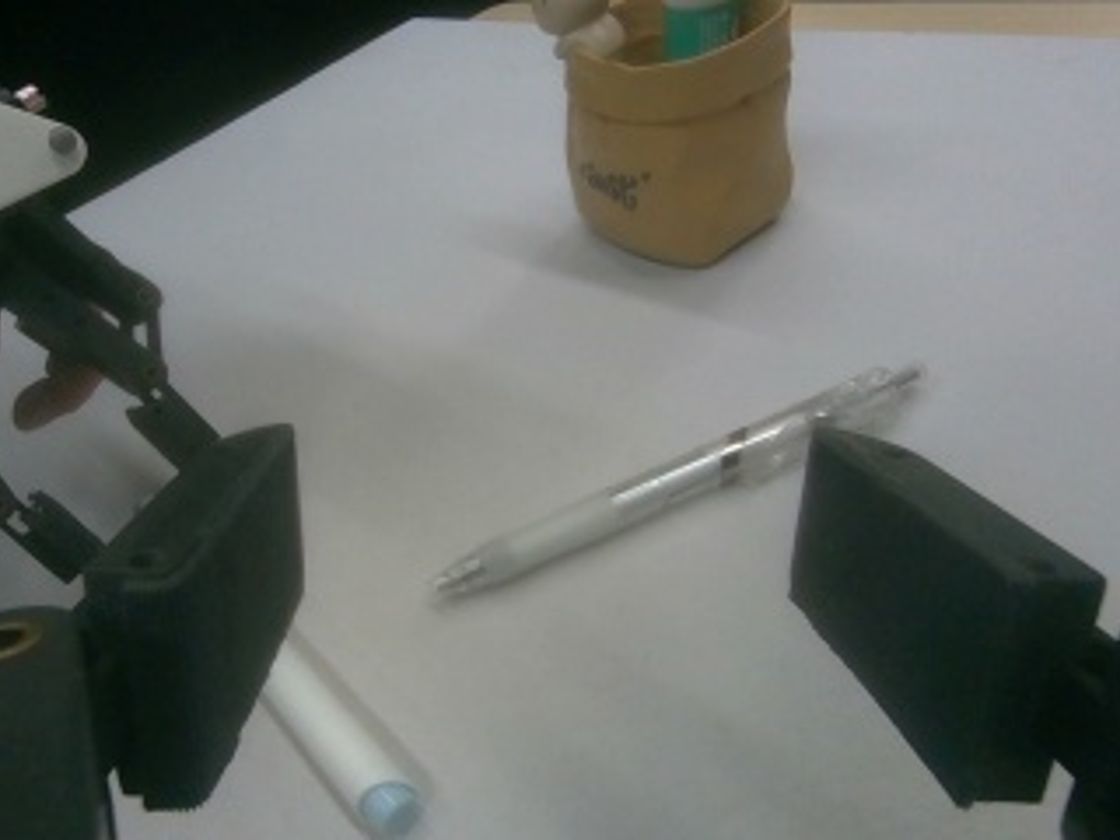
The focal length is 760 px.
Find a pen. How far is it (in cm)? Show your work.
Pixel: (764, 446)
Edges: (439, 594), (915, 379)
Span in pixels = √((915 - 439)² + (594 - 379)²) = 522 px
Real span ≈ 14.6 cm
Depth = focal length × real span / span in pixels = 760 × 14.6 / 522 = 21.3 cm
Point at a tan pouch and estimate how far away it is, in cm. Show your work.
Pixel: (677, 134)
Edges: (568, 133), (785, 133)
Span in pixels = 785 - 568 = 217 px
Real span ≈ 7.6 cm
Depth = focal length × real span / span in pixels = 760 × 7.6 / 217 = 26.6 cm
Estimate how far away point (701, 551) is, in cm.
19.7
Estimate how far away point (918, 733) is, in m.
0.079
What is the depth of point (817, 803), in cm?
14.9
